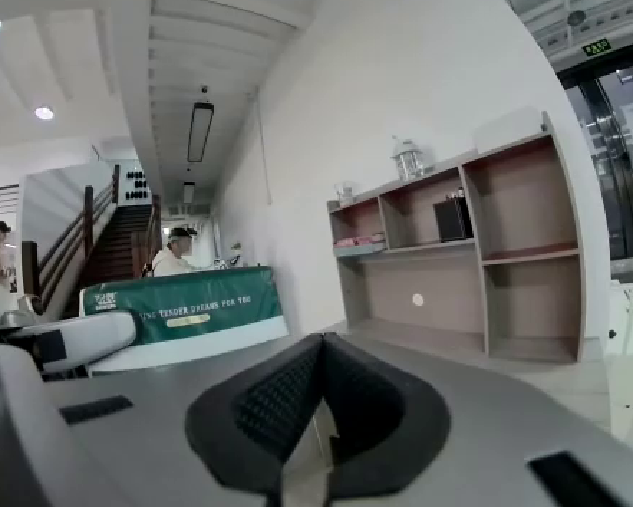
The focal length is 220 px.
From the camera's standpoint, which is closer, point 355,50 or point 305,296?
point 355,50

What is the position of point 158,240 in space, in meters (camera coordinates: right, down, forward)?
(-2.966, -0.183, 3.572)

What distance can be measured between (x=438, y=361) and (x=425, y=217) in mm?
490

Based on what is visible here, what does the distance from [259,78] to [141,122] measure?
1377 mm

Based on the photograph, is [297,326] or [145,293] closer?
[145,293]

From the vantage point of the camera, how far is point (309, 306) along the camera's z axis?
5.178ft

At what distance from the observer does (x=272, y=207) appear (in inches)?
75.14

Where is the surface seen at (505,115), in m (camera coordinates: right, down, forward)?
(0.552, -0.384, 0.426)

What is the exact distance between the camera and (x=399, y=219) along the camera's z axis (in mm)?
802

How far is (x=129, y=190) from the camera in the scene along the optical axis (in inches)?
157.24

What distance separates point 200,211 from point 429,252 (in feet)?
15.683

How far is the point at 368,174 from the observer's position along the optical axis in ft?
3.079

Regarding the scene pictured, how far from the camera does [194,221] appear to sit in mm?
4335

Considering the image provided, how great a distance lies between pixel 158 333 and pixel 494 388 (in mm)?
619

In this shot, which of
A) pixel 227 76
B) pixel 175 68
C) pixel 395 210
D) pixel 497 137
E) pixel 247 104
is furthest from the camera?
pixel 247 104

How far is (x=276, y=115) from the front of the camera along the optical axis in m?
1.633

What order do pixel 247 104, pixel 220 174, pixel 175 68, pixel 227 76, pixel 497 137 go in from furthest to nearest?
pixel 220 174 > pixel 247 104 > pixel 227 76 > pixel 175 68 > pixel 497 137

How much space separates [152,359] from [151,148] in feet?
10.770

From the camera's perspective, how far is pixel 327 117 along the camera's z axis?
110.0cm

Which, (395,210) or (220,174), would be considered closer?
(395,210)

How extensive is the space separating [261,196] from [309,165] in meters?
0.900

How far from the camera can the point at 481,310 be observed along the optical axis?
2.017ft

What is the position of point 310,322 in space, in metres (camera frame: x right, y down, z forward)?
(-0.043, 0.512, 1.589)
